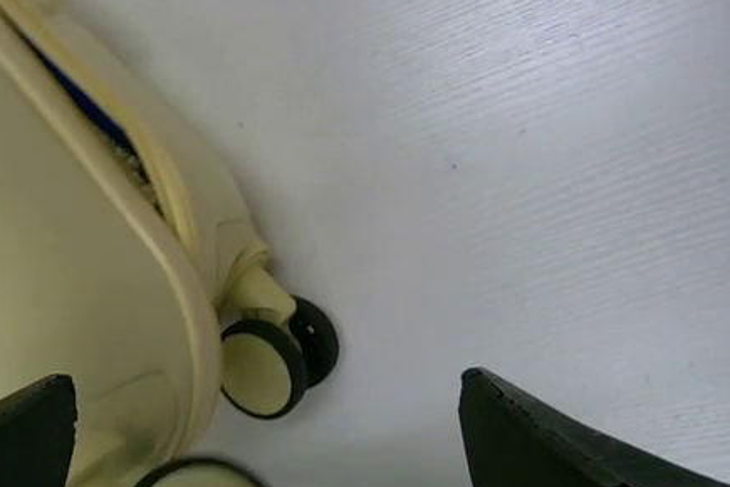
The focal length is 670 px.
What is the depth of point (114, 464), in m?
0.23
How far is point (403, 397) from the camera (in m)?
0.37
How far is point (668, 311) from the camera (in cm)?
31.1
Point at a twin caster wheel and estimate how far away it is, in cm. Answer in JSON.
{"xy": [274, 361], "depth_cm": 33.1}
